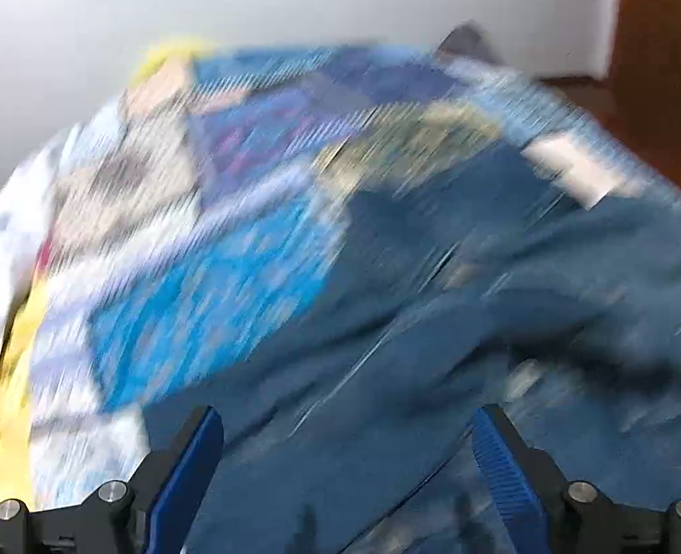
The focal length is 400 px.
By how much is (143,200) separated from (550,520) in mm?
542

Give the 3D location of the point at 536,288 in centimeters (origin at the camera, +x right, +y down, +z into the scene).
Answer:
(14.9, 0.6, 27.8)

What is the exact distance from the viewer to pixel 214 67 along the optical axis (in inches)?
24.35

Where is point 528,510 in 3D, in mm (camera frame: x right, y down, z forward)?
(40, 48, 67)

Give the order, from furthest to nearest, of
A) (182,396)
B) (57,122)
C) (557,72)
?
1. (557,72)
2. (57,122)
3. (182,396)

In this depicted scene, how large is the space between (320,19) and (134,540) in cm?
157.6

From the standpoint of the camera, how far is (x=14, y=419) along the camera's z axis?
0.905ft

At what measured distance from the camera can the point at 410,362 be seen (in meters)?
0.269

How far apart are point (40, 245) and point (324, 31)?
1.257 m

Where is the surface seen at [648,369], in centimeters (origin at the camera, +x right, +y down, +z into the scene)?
(21.0, 5.9, 20.8)

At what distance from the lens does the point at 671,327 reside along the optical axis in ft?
0.725

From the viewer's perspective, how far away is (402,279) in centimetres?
29.9

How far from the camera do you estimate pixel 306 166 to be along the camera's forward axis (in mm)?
381

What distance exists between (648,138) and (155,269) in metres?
2.106

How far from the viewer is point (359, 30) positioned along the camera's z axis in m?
1.338

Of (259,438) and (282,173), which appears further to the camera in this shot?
(282,173)

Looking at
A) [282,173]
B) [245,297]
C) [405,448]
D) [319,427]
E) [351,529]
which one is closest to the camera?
[351,529]

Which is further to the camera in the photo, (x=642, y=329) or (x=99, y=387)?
(x=99, y=387)

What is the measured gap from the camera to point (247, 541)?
0.701 feet

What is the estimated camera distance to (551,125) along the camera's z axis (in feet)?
1.462

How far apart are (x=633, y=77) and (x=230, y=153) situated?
7.127 feet

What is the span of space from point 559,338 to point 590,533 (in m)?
0.215

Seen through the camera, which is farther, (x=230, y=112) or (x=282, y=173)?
(x=230, y=112)
